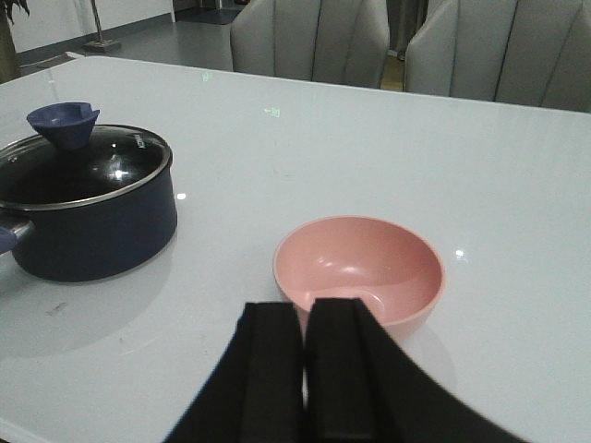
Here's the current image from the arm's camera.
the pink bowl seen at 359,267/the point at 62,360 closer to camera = the point at 62,360
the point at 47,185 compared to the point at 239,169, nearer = the point at 47,185
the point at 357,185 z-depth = 0.578 m
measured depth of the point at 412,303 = 0.368 m
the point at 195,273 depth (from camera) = 0.438 m
